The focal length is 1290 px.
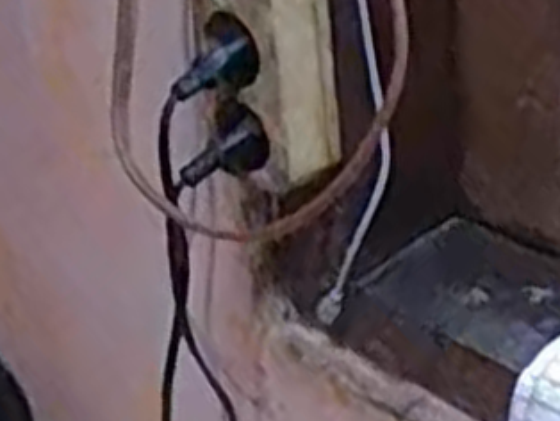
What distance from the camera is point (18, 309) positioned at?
1.101 m

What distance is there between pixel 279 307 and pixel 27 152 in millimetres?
392

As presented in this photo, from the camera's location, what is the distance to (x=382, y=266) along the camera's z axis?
67.6 centimetres

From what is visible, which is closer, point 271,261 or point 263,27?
point 263,27

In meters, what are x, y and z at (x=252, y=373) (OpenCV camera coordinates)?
(-0.016, 0.095, 0.760)

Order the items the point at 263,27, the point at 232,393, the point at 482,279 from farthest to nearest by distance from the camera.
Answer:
the point at 232,393 → the point at 482,279 → the point at 263,27

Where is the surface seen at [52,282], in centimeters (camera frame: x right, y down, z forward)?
(-18.7, 5.9, 107.0)

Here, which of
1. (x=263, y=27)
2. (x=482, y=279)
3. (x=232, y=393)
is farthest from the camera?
(x=232, y=393)

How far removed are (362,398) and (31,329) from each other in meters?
0.499

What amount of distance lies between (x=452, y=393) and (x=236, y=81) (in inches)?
7.10

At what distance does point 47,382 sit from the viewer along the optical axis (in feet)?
3.618

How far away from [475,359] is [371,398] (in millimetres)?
82

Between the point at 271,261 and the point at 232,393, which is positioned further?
the point at 232,393

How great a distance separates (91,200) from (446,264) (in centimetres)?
41.4

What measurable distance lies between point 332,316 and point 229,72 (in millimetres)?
154

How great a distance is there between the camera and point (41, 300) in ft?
3.555

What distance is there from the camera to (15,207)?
1.065m

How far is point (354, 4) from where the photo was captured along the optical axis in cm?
61.0

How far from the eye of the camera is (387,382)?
678mm

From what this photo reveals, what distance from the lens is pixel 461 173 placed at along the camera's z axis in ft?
2.332

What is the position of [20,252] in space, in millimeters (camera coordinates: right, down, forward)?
(-215, 34, 1077)

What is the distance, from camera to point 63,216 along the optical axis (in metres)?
1.044

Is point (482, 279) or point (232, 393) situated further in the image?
point (232, 393)
